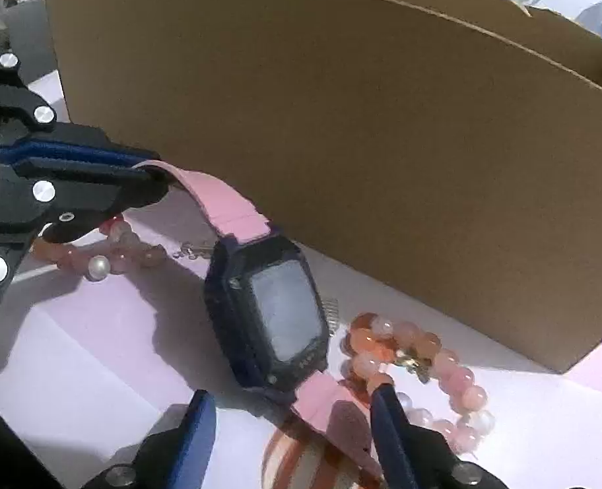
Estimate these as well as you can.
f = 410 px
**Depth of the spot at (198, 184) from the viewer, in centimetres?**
It's roughly 13.5 centimetres from the lens.

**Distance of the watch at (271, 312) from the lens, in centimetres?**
It's about 12.2 centimetres away.

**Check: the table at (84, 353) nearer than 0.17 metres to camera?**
yes

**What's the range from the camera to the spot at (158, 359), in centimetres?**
14.0 centimetres from the camera.

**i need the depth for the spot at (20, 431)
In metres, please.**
It's about 0.112 metres away.

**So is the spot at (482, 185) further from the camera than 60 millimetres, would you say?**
yes

